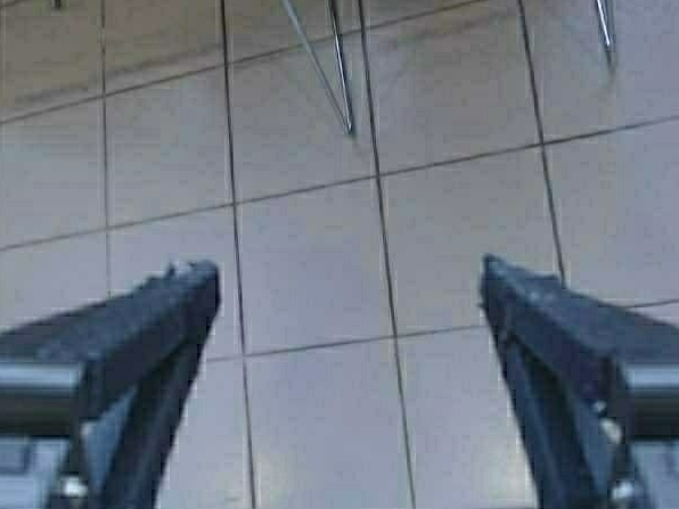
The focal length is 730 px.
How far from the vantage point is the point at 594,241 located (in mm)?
1212

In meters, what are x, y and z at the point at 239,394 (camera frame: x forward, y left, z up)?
(1.347, 0.180, -0.254)

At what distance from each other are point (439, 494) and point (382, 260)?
411 mm

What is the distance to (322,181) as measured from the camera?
1.366 meters

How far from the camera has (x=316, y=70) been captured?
1386 mm

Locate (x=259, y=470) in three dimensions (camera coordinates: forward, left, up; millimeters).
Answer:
(1315, 142, -384)

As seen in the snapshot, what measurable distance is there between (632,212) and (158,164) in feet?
2.918

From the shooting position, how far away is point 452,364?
125.0 centimetres

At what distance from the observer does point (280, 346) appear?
4.392ft

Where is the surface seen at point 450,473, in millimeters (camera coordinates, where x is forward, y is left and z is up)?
(1221, -185, -365)

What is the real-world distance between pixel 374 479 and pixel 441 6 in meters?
0.847

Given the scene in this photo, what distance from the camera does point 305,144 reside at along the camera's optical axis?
4.541 ft

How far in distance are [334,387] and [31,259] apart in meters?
0.686

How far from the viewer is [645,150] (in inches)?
47.66

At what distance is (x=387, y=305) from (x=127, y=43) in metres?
0.757

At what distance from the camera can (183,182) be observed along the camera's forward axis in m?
1.440

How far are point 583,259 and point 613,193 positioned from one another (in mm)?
124

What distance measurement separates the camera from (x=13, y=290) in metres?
1.509
